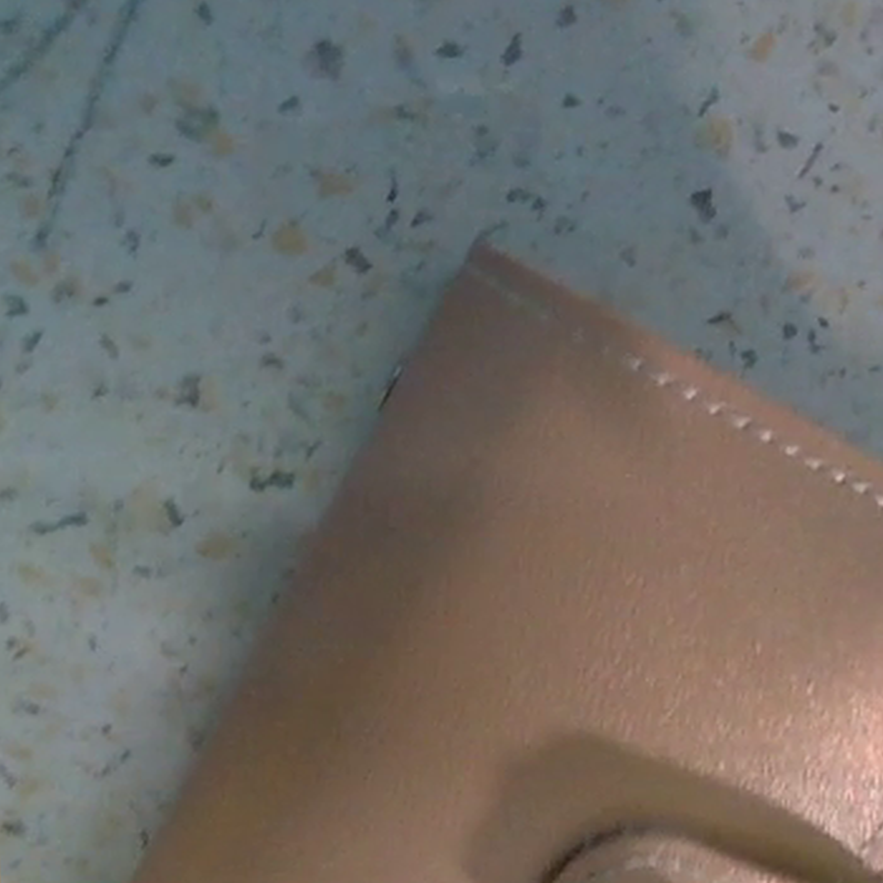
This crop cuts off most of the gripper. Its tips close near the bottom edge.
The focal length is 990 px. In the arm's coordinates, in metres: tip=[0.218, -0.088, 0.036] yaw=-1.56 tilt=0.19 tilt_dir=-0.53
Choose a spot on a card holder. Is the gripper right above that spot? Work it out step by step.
Card holder: pixel (619, 674)
Where the gripper would land: (471, 832)
Offset right in the picture ≈ 0.014 m
Offset up in the picture ≈ 0.017 m
Picture right, in the arm's axes = (cos(yaw), sin(yaw)) = (cos(-1.56), sin(-1.56)) = (0.011, -1.000)
Picture up, in the arm's axes = (-sin(yaw), cos(yaw)) = (1.000, 0.011)
Move = offset right × picture right + offset up × picture up = 0.014 × (0.011, -1.000) + 0.017 × (1.000, 0.011) = (0.017, -0.014) m
New position = tip + move = (0.218, -0.088) + (0.017, -0.014) = (0.235, -0.102) m
Length of the move = √(0.017² + (-0.014)²) = 0.022 m
Lined up (within 0.02 m)? 0.022 ≥ 0.02, so no
